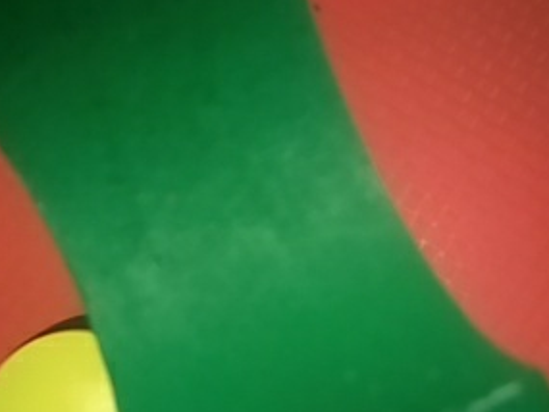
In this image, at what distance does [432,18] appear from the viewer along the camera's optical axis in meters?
0.28

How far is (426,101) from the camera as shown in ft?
0.87

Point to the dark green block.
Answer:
(255, 301)

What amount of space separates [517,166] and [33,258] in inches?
7.85

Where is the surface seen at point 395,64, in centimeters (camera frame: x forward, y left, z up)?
(27.1, -5.0, 5.9)

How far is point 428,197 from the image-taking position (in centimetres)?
25.2

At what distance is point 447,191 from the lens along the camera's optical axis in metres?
0.25

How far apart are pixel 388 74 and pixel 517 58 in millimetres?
54

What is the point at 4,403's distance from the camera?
0.710ft

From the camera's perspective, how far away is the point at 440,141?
0.26 meters

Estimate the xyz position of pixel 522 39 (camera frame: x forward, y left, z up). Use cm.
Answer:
(26.8, -10.4, 7.1)

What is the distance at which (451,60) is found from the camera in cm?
26.9

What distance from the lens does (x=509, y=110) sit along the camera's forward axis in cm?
25.9

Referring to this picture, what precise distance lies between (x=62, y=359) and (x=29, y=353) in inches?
0.50
